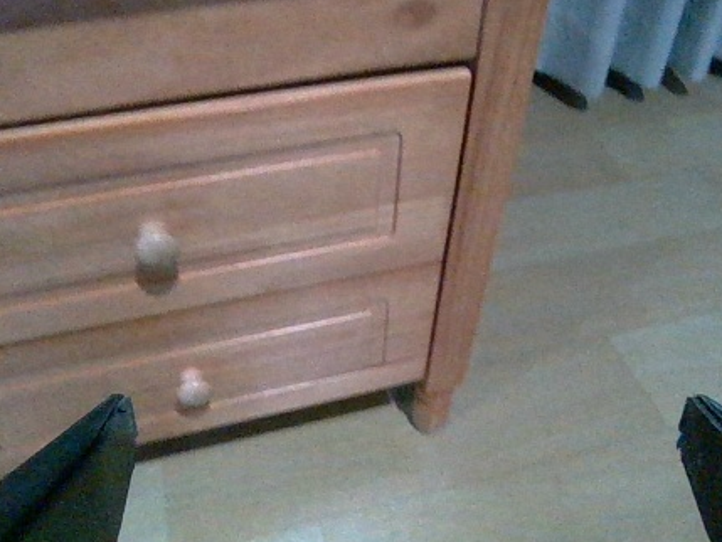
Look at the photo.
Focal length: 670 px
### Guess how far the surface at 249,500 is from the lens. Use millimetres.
~612 mm.

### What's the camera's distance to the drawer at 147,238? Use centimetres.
~37.5 cm.

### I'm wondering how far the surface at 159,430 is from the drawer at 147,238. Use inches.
~8.2 in.

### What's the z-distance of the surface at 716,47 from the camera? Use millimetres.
~1095 mm.

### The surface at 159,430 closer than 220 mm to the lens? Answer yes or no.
No.

